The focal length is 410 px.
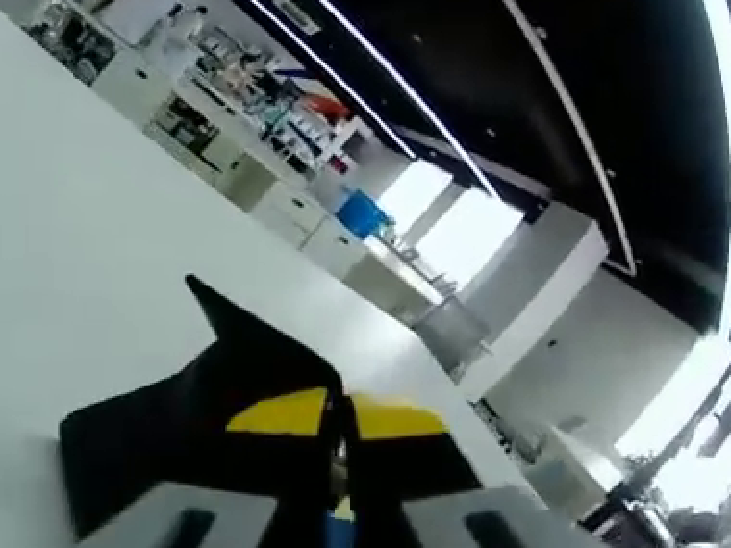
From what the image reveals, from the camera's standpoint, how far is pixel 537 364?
16.400ft

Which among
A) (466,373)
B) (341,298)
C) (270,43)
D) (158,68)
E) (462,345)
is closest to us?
(341,298)

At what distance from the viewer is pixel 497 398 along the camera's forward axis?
16.712 ft

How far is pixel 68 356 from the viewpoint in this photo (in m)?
0.228

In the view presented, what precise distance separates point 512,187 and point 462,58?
2.406 metres

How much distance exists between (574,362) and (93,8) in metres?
5.894

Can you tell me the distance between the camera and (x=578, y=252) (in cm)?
430.8

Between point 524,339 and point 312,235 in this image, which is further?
point 524,339

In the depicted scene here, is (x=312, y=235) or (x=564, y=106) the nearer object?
(x=312, y=235)

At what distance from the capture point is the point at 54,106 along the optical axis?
18.64 inches

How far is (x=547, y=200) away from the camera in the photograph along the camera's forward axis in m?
5.086

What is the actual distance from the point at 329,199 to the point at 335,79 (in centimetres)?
319.7

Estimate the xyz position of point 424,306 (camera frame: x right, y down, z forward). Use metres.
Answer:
(0.492, 0.278, 3.386)

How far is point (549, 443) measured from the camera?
6.989ft

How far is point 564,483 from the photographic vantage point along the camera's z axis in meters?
2.187

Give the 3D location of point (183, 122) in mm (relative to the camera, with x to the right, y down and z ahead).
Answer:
(-2155, -1768, 4222)

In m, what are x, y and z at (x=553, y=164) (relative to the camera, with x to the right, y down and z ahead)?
(2.187, -1.195, 4.206)

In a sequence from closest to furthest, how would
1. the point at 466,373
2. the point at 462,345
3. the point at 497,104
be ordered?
the point at 462,345 → the point at 497,104 → the point at 466,373

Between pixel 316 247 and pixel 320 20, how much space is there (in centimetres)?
426.7

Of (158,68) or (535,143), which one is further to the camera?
(535,143)

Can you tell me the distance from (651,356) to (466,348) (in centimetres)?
299.9

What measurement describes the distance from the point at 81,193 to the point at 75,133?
0.591ft

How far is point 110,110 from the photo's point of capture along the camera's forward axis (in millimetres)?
707
